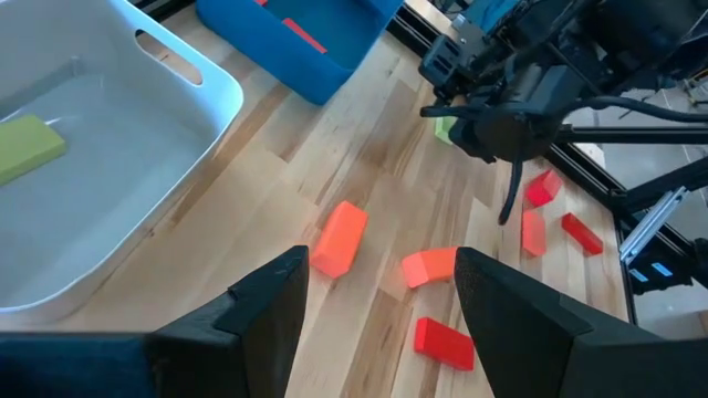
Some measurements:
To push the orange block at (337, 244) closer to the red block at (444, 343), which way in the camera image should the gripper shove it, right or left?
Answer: Right
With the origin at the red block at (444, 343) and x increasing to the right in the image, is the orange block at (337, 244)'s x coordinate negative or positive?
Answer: Negative
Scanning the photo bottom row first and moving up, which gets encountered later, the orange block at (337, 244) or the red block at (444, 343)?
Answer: The orange block
